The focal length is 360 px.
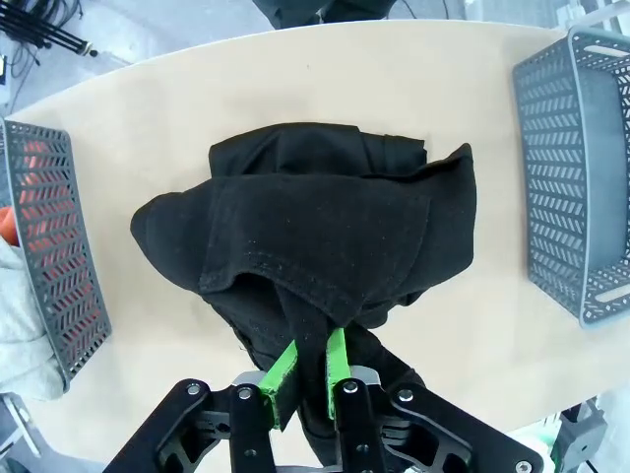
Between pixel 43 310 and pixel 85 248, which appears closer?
pixel 43 310

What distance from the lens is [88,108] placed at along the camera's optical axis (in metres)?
0.354

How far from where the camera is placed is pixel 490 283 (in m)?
0.401

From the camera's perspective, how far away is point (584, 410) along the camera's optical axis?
1.343 m

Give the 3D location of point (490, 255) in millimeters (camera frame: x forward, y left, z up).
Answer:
(394, -215, -21)

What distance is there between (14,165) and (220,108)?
0.753 ft

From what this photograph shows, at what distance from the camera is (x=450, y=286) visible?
1.317 feet

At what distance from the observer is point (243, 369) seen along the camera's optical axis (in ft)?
1.391

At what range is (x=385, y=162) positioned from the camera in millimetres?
341

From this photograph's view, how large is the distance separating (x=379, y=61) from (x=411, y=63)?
0.120 ft

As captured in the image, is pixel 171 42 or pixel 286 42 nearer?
pixel 286 42

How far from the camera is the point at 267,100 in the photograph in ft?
1.172

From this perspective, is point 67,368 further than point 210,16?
No

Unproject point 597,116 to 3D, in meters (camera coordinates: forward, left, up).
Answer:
(0.349, -0.383, 0.165)

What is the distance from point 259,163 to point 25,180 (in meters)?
0.250

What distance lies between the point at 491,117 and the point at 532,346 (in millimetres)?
317

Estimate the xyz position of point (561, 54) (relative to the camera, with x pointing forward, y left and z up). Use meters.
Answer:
(0.243, -0.233, 0.173)

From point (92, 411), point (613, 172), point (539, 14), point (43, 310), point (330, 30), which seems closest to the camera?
point (43, 310)

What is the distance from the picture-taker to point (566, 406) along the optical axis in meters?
0.453

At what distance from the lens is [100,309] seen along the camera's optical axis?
394 mm

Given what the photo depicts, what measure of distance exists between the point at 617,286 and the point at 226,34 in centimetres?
134.8

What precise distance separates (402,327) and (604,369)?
16.62 inches

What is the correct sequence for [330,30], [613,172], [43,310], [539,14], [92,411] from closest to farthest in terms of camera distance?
[43,310]
[330,30]
[613,172]
[92,411]
[539,14]
